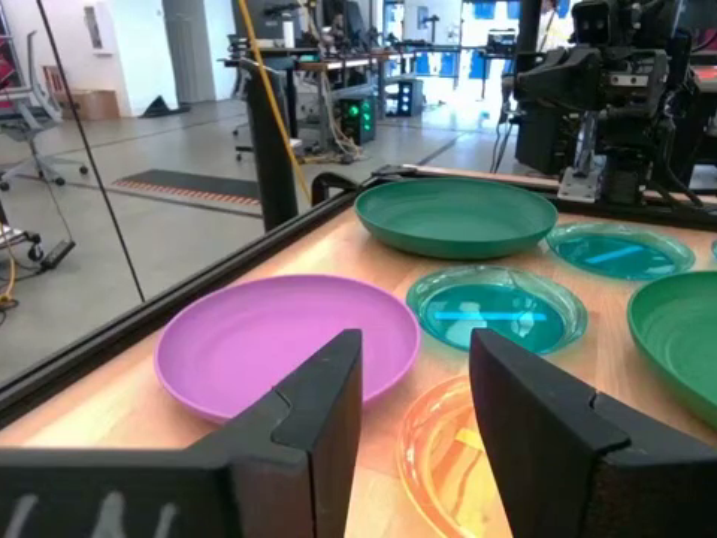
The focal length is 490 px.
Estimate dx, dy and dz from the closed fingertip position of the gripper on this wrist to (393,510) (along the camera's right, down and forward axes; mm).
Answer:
(6, 109, 148)

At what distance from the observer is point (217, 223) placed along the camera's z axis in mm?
3452

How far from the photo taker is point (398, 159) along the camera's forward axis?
14.144ft

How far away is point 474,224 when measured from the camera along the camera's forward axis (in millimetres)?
651

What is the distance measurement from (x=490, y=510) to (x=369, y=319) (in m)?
0.203

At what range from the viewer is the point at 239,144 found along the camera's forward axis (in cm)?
529.1

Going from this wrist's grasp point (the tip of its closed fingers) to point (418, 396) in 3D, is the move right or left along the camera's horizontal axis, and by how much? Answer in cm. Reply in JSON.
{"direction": "right", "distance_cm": 3.0}

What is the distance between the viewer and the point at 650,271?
0.523 metres

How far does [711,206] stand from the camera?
0.686m

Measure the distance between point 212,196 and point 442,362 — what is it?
3.822 meters

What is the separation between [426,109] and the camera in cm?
592.5

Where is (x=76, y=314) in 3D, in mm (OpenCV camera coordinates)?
(-1389, 225, 2409)

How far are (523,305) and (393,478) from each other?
231 mm

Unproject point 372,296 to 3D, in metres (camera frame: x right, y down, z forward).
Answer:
(0.013, 0.025, 0.443)

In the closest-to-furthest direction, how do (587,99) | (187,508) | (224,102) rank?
(187,508)
(587,99)
(224,102)

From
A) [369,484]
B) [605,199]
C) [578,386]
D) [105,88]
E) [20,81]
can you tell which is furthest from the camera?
[105,88]

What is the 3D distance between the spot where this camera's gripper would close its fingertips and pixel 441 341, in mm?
296

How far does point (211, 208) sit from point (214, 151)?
1.609 m

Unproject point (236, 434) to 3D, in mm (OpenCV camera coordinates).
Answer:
(-16, 21, 63)

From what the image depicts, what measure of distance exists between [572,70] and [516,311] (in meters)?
0.270

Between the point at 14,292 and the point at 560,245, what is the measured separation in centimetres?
291.0

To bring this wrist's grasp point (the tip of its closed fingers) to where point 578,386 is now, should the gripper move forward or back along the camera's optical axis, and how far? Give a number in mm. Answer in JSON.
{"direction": "back", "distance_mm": 34}

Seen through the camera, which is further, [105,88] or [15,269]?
[105,88]

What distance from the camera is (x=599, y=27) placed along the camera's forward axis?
1.687 feet

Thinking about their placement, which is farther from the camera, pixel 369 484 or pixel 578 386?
pixel 369 484

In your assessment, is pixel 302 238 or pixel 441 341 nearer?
pixel 441 341

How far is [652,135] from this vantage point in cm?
62.9
